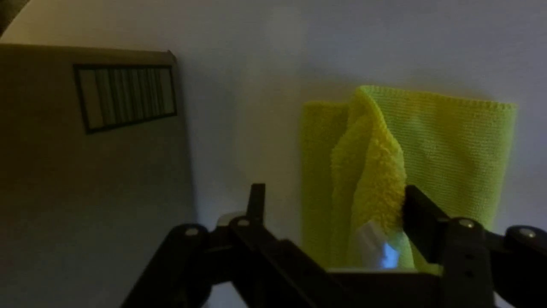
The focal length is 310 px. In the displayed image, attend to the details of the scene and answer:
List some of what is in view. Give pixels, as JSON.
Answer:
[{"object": "box", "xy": [107, 184]}]

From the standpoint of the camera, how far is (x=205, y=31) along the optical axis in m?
0.221

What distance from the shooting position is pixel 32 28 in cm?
29.5

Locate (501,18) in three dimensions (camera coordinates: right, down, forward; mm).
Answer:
(112, -68, 156)

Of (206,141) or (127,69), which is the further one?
(206,141)

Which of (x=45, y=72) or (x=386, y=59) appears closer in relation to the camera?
(x=45, y=72)

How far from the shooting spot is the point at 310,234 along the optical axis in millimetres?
223

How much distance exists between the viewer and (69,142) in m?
0.165

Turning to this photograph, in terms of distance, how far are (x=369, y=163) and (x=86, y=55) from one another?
162mm

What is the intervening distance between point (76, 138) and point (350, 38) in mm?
163

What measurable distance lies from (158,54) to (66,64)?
6.8 centimetres

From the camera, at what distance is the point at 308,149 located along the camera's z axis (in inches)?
8.22

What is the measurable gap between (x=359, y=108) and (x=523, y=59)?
0.270ft

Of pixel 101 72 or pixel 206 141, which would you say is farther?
pixel 206 141

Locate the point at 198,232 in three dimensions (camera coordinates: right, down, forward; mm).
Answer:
(-27, 28, 112)

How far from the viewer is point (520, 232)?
0.371 feet

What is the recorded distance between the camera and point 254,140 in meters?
0.230

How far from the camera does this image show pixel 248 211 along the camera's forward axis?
13.0cm
